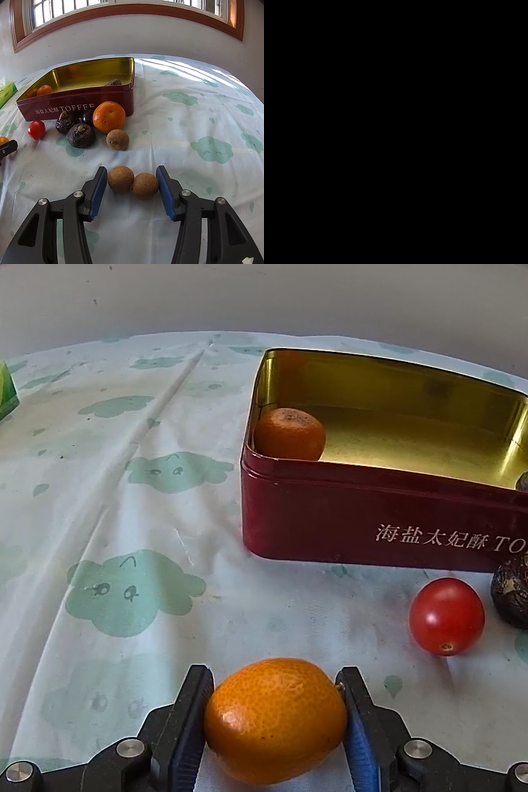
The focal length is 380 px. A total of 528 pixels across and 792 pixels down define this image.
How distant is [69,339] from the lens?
626 millimetres

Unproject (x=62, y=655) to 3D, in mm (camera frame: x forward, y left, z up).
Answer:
(132, 82, -49)

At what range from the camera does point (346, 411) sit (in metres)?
0.300

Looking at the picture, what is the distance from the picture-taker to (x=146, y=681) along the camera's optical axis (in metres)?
0.127

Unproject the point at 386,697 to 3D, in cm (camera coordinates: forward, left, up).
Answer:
(12.3, -4.5, -6.0)

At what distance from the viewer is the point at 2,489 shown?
0.219 metres

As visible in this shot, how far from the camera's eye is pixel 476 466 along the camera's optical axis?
0.828 feet

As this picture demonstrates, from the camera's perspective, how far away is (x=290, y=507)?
157 millimetres

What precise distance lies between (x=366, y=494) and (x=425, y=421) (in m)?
0.201

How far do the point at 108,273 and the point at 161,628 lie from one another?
0.696 meters

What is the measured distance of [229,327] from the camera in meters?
0.610

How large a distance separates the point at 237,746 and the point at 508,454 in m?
0.313

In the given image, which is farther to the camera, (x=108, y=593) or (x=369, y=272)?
(x=369, y=272)

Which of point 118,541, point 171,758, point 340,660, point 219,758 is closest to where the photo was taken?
point 171,758

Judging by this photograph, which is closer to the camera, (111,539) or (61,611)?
(61,611)

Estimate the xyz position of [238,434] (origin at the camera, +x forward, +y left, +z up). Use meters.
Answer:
(0.264, 0.018, 0.066)

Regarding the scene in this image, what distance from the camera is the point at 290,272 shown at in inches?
21.13

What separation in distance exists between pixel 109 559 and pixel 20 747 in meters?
0.096

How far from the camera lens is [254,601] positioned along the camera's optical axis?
0.155 m

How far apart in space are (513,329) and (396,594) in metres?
0.679

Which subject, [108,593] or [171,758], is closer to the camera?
[171,758]

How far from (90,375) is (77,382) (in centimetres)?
2.3

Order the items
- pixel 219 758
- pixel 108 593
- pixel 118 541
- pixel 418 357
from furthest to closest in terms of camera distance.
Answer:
1. pixel 418 357
2. pixel 118 541
3. pixel 108 593
4. pixel 219 758
